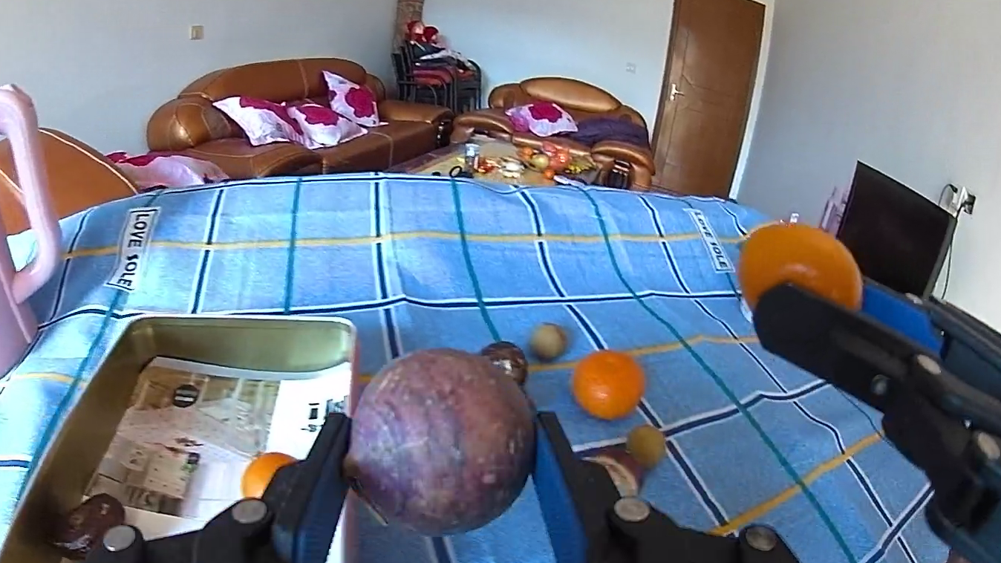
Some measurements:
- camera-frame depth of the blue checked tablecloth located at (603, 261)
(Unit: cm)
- 43.8cm
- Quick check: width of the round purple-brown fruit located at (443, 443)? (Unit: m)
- 0.045m
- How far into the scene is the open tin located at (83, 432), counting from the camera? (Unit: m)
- 0.178m
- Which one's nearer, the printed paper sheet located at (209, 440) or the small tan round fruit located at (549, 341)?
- the printed paper sheet
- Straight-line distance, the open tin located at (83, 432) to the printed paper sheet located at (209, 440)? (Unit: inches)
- 3.0in
